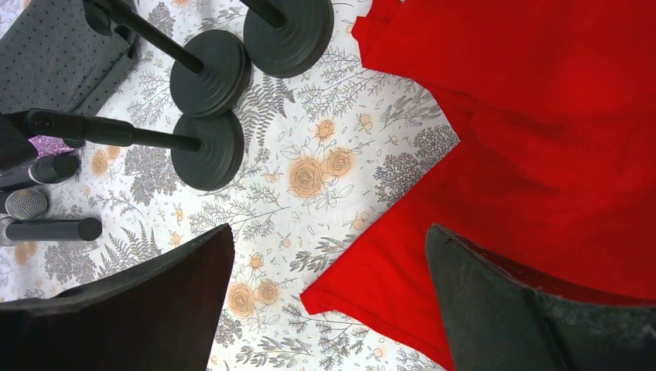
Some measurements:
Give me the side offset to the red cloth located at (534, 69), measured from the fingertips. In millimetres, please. Right: 127 mm.
